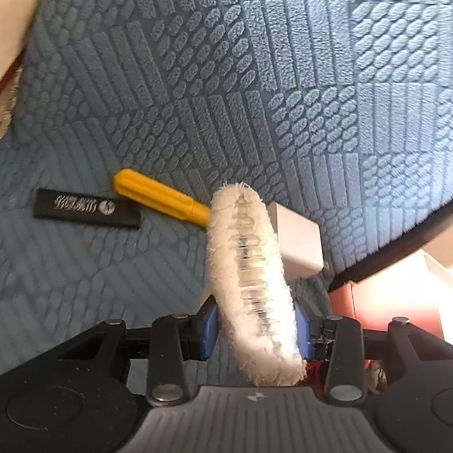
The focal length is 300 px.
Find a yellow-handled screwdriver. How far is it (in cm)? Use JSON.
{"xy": [128, 183], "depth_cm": 20.8}
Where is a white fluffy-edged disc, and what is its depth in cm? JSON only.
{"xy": [259, 326], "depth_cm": 12.2}
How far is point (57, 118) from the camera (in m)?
0.17
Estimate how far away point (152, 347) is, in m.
0.08
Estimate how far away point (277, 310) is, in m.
0.13
